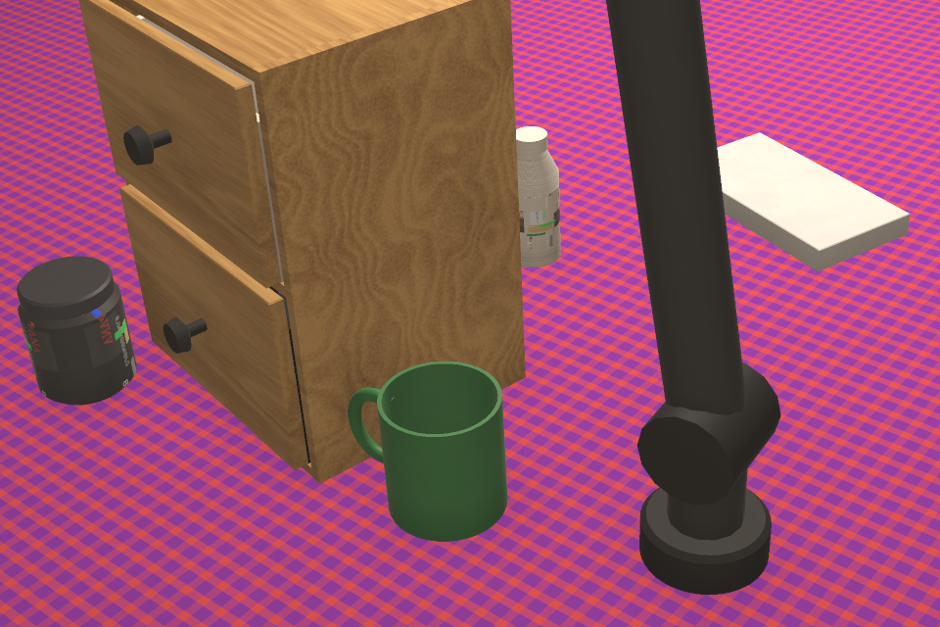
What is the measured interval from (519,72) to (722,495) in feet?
2.80

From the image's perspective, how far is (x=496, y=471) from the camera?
3.227ft

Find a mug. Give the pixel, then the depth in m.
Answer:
(439, 467), 0.955 m

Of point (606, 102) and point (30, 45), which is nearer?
point (606, 102)

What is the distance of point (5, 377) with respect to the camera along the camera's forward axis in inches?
46.66

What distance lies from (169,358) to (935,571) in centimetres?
62.6

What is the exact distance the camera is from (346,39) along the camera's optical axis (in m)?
0.91

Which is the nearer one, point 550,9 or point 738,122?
point 738,122

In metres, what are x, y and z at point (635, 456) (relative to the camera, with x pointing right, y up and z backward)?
(0.123, -0.105, -1.057)

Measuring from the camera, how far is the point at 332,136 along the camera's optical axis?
0.93m

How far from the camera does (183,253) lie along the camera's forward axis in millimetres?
1060

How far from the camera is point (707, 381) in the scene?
2.833 feet

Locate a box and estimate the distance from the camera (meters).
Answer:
[803,204], 1.307 meters

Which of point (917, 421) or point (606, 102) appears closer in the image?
point (917, 421)

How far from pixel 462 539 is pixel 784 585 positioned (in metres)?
0.22

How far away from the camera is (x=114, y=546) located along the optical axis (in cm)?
100.6

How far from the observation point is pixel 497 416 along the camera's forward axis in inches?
37.96

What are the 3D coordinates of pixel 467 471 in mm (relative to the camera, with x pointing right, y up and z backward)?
(-2, -106, -962)

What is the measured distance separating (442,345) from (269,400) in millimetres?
135
